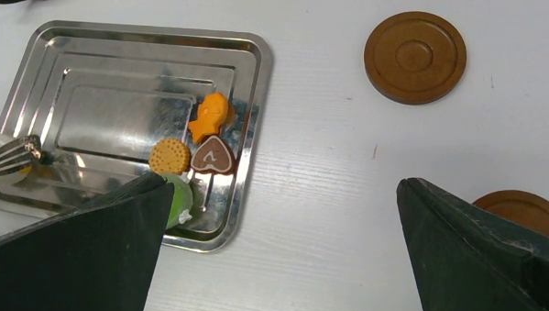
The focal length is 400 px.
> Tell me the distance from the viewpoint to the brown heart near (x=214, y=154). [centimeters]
44.8 cm.
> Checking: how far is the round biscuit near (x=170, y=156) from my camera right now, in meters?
0.457 m.
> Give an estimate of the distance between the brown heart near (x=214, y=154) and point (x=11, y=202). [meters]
0.268 m.
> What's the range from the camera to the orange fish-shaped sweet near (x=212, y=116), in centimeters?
45.1 cm.
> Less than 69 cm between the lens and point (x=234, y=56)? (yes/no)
Yes.
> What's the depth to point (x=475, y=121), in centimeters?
40.4 cm.
